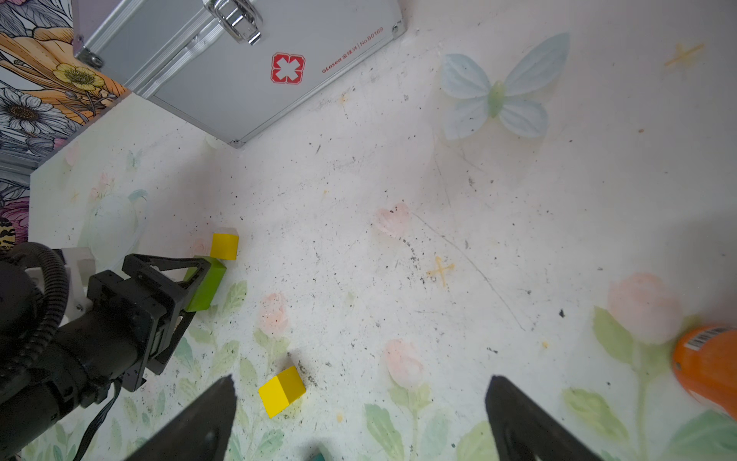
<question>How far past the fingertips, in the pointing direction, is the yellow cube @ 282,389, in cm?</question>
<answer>About 10.8 centimeters.</answer>
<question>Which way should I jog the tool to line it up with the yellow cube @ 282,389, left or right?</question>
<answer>Left.</answer>
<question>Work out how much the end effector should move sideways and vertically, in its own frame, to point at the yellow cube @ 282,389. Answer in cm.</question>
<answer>Left by 7.7 centimeters, down by 15.0 centimeters.</answer>
